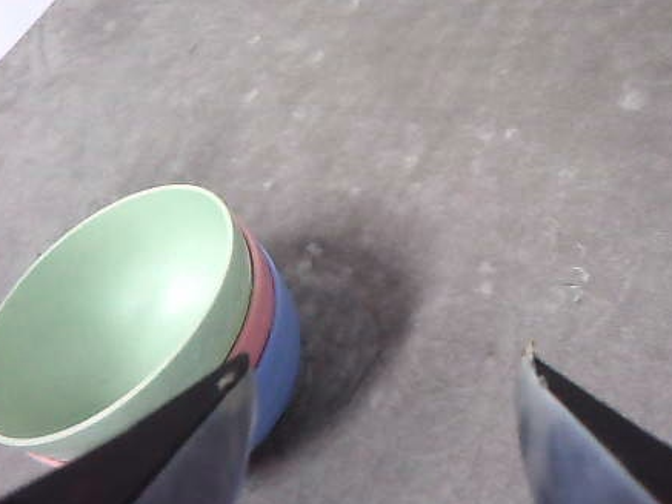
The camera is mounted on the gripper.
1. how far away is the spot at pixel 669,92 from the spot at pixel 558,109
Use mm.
approx. 66mm
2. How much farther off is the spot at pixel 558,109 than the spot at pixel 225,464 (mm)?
approx. 329mm
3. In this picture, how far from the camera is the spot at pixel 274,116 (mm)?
approx. 575mm
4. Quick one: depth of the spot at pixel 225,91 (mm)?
approx. 630mm
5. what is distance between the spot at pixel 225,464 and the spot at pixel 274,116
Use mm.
approx. 487mm
